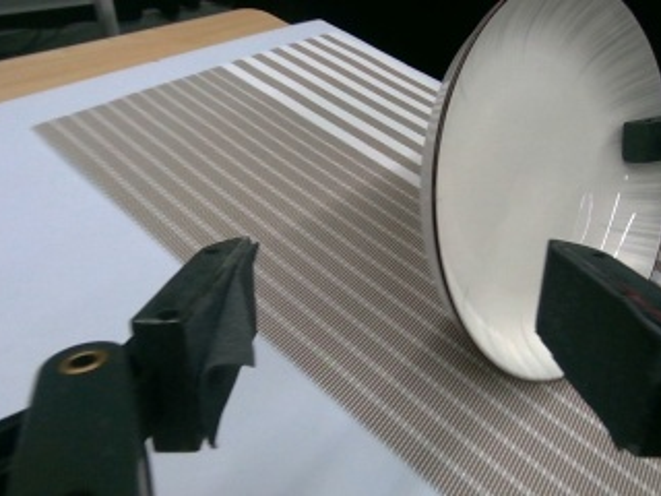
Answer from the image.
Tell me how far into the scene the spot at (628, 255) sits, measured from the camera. 0.247m.
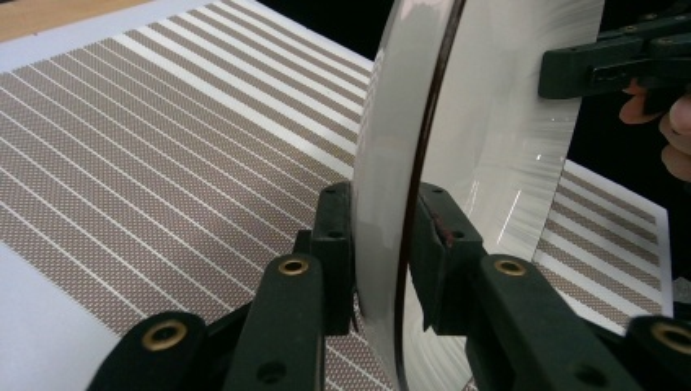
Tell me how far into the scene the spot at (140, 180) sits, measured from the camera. 0.211m.
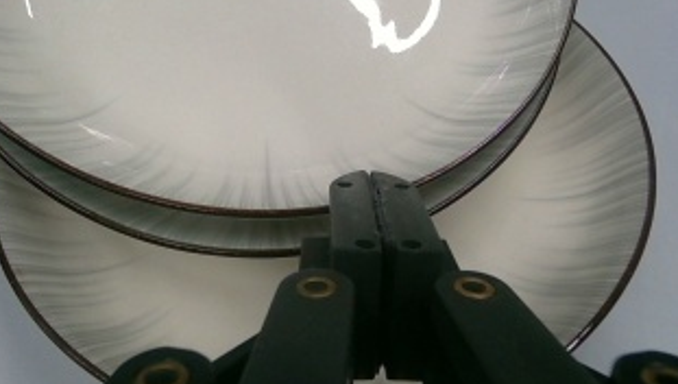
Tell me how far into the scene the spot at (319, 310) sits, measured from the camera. 0.067m.
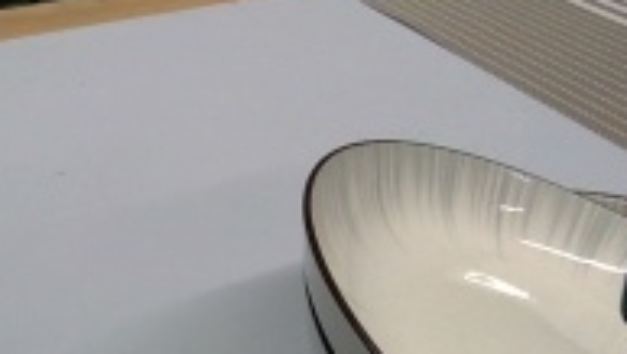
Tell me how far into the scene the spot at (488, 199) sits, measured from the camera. 0.282m.
